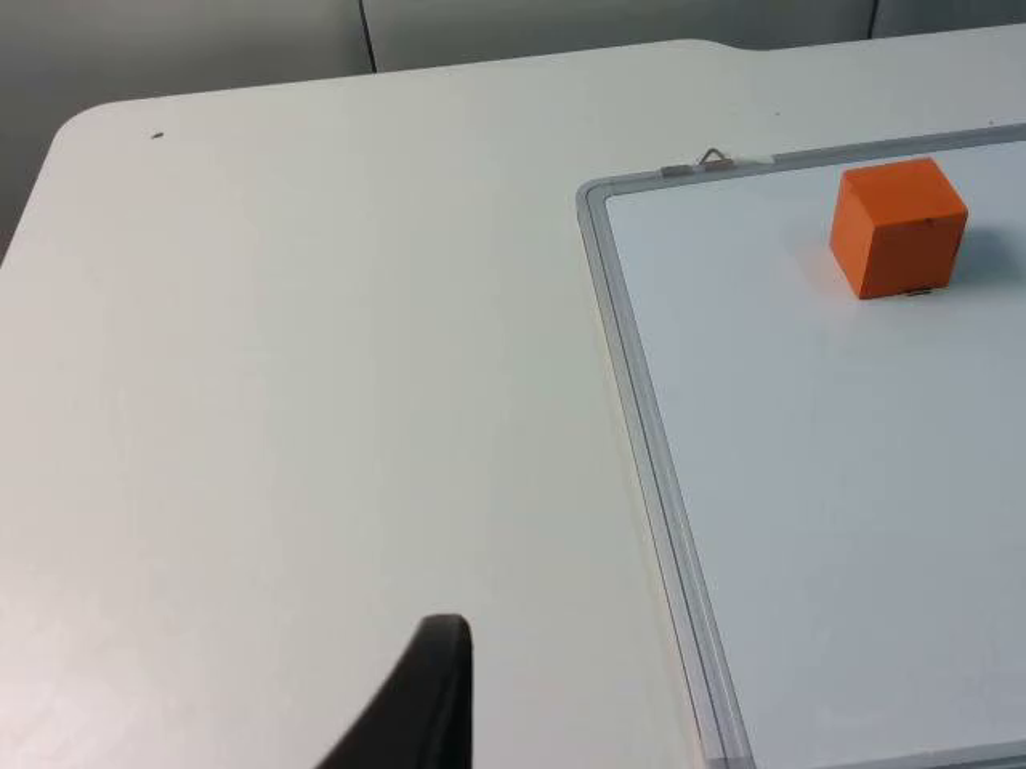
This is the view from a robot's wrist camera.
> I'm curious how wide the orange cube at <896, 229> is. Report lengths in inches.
Around 2.9 inches
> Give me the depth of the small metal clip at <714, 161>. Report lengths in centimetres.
Around 63.6 centimetres
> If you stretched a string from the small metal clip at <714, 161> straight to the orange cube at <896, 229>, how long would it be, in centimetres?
Around 16.6 centimetres
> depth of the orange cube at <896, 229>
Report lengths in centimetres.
Around 50.0 centimetres
